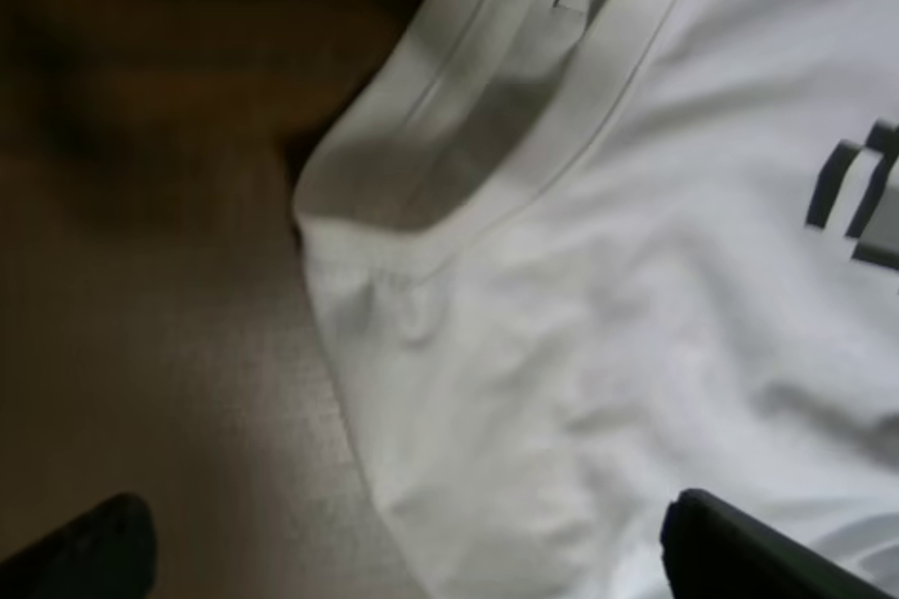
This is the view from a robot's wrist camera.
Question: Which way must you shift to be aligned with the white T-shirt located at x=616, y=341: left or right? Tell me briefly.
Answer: Looks like right.

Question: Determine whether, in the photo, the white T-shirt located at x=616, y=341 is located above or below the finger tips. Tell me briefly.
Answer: In the photo, the white T-shirt located at x=616, y=341 is above the finger tips.

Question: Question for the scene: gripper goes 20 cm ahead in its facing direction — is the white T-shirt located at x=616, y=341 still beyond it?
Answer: Nope.

